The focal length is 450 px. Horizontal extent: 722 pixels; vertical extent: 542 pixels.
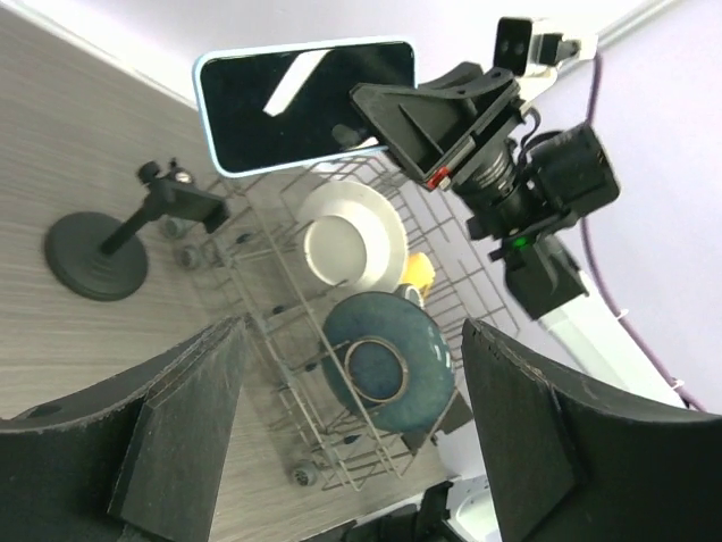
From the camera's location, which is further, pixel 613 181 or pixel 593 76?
pixel 593 76

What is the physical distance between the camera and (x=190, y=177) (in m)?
0.44

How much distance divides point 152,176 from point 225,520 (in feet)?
1.25

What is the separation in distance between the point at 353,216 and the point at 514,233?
0.31m

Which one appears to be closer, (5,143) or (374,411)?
(5,143)

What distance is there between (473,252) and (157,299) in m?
0.69

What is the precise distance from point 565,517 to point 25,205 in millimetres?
577

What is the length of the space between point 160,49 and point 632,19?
0.90 m

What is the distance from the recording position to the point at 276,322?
27.77 inches

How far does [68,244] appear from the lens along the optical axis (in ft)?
1.57

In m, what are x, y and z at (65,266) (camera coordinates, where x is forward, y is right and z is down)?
(0.469, -0.313, -0.005)

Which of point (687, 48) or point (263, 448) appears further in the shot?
point (687, 48)

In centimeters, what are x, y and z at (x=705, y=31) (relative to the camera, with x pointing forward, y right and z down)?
(82.1, 64.1, -44.5)

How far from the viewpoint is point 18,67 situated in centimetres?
54.7

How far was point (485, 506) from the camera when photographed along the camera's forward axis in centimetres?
57.5

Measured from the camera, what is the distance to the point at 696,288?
0.76 m

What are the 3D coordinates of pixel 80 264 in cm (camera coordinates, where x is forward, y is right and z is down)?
(48.0, -30.4, -0.7)

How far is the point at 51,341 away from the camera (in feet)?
1.44

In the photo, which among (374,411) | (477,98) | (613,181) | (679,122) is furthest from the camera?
(679,122)

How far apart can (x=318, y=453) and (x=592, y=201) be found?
0.48 meters

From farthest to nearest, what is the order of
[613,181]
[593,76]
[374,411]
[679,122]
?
[593,76] → [679,122] → [374,411] → [613,181]

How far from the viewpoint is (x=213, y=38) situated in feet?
2.42

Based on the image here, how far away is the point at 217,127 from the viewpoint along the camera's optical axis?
269 mm
